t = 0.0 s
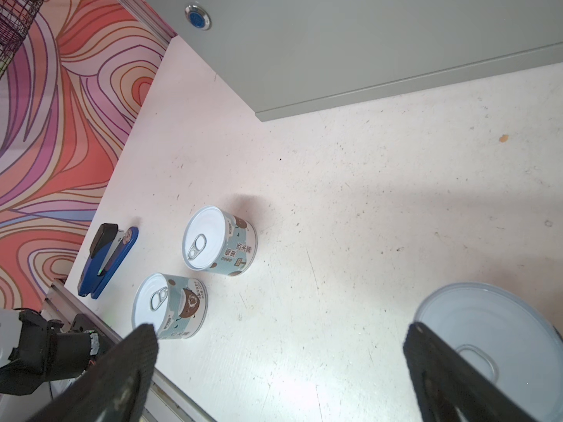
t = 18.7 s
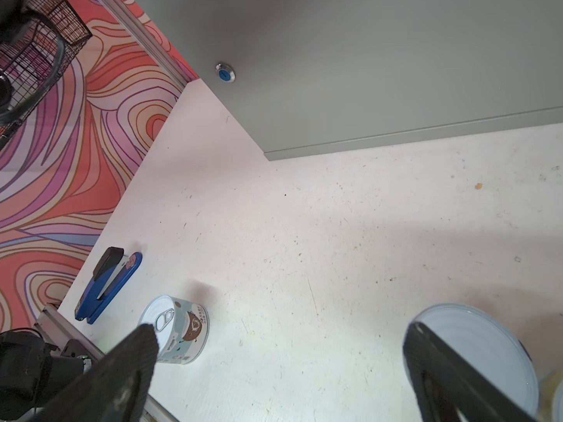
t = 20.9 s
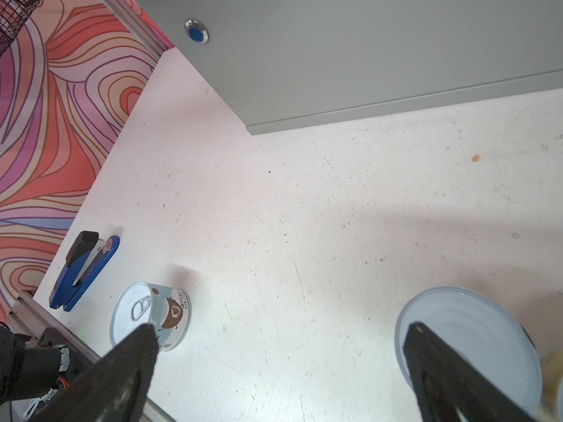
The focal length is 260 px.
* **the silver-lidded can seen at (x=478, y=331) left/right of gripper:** Right.
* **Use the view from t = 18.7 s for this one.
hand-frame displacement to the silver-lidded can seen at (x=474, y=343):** Right by 137 mm, down by 83 mm and forward by 52 mm.
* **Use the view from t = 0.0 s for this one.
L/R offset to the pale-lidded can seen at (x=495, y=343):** Right by 126 mm.
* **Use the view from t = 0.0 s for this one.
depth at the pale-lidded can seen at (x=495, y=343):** 150 mm.
